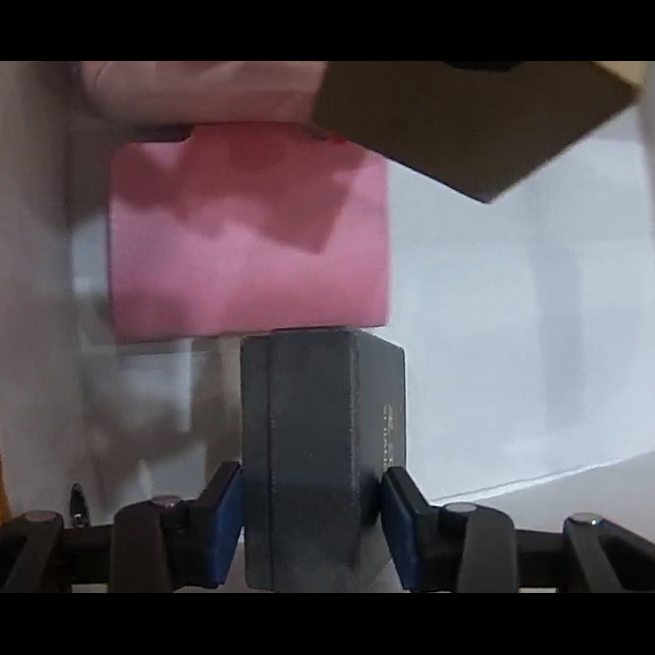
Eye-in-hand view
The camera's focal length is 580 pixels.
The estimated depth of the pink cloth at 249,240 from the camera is 20.6 centimetres.
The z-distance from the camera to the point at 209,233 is 20.3 centimetres.
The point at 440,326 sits 24.2 centimetres from the camera.
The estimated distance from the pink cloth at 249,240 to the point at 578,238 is 15.8 centimetres.
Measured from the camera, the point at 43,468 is 13.9 centimetres away.
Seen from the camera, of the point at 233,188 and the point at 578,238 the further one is the point at 578,238.
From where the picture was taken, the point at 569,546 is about 8.1 centimetres away.
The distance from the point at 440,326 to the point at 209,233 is 10.3 centimetres.
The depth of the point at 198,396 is 21.8 centimetres.
